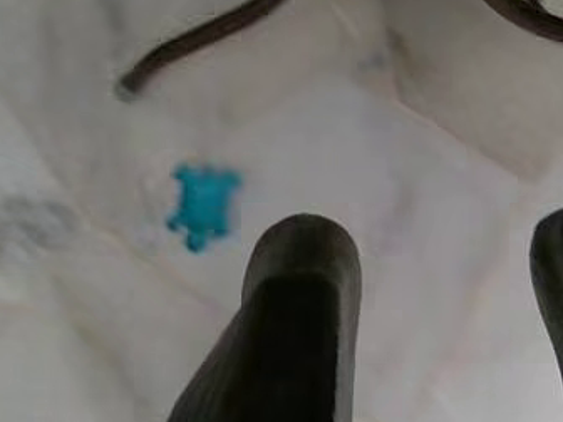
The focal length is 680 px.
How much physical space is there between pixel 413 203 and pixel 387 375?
0.563 ft

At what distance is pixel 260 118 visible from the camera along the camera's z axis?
0.720 meters

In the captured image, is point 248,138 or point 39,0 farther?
point 39,0

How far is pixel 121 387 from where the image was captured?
679mm

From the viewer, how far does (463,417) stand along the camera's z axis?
0.613 metres

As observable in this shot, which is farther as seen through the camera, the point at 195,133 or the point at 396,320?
the point at 195,133

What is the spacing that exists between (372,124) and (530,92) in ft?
0.544

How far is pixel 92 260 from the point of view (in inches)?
28.15

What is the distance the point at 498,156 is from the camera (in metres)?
0.662

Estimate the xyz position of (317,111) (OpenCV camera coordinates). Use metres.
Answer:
(0.040, -0.105, 0.709)

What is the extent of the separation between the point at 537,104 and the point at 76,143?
494 mm

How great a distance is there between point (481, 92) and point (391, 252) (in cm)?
19.2

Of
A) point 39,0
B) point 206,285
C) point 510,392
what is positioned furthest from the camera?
point 39,0

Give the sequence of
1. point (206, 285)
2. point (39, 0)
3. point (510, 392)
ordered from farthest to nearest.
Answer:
point (39, 0)
point (206, 285)
point (510, 392)

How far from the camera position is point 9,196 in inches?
29.85

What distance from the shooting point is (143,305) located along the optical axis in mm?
692

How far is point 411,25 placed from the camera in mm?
714

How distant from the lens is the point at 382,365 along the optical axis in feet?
2.093

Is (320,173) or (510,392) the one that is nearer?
(510,392)

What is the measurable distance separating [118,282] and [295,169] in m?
0.214

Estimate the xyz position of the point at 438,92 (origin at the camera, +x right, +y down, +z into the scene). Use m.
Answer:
(0.164, -0.123, 0.689)

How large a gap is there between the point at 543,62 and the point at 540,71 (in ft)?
0.033

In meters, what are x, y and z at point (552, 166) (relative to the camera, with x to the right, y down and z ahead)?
(0.272, -0.045, 0.650)
